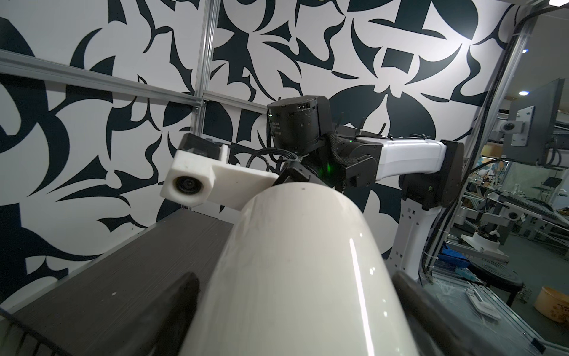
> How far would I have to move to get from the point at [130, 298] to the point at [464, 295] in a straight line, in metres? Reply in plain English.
Somewhere around 1.063 meters.
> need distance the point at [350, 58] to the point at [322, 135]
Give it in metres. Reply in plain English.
Close to 0.609 meters.
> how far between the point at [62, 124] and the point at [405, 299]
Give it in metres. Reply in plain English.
I get 0.623 meters.
